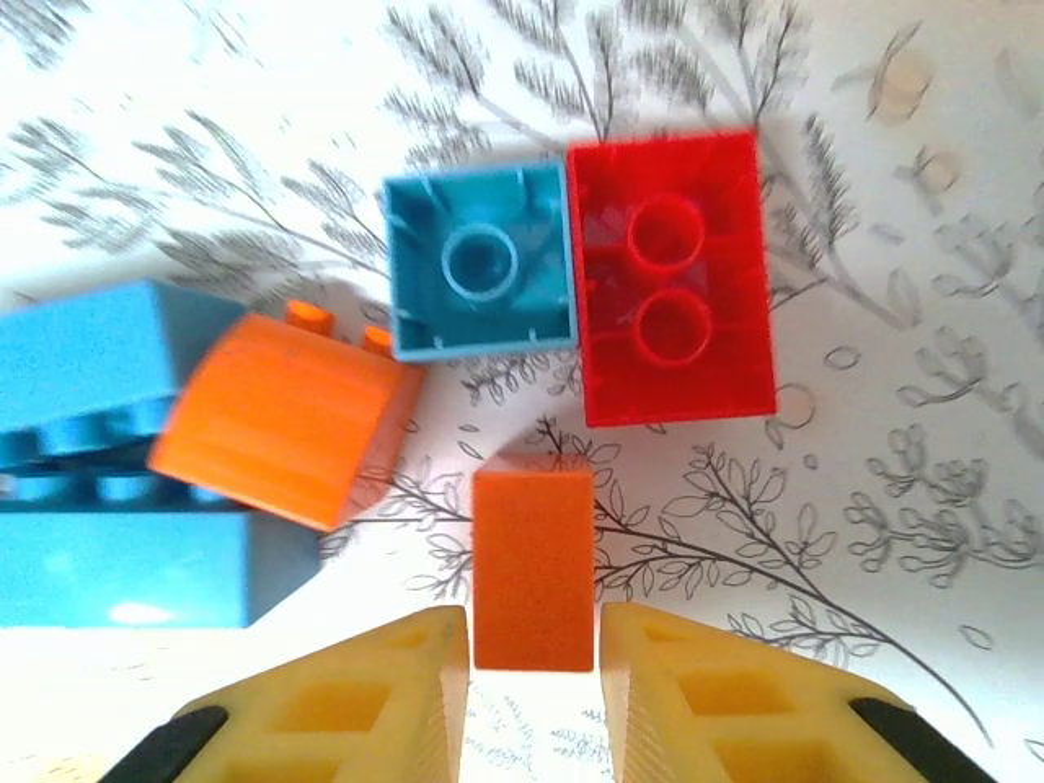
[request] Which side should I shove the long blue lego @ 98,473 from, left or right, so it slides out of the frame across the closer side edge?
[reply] right
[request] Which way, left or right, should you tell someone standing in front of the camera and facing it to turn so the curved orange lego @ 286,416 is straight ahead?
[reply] right
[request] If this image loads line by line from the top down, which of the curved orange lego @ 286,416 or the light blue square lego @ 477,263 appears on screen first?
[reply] the light blue square lego
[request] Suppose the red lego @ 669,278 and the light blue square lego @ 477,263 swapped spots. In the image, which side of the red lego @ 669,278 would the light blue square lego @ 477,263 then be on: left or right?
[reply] right
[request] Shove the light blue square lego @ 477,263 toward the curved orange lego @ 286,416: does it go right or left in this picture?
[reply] left
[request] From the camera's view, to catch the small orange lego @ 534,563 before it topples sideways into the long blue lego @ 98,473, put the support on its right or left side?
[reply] left
